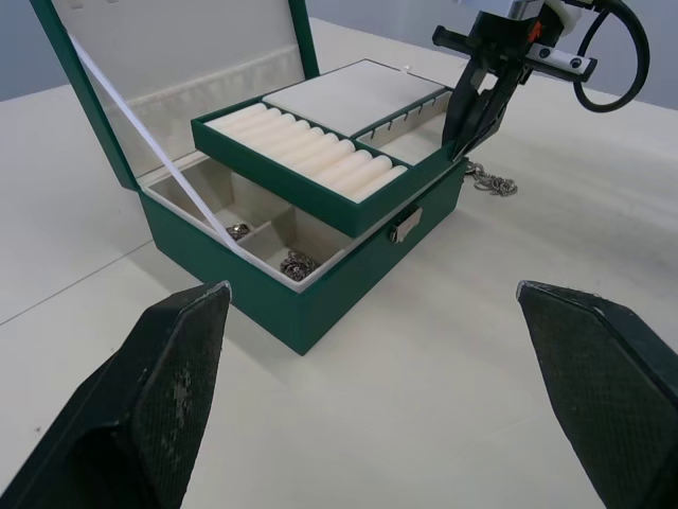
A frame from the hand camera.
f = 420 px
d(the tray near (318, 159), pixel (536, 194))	0.272 meters
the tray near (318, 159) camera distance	0.273 meters
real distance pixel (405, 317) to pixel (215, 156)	0.184 meters
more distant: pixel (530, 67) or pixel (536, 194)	Pixel (536, 194)
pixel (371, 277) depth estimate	0.311 meters
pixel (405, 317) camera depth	0.311 meters
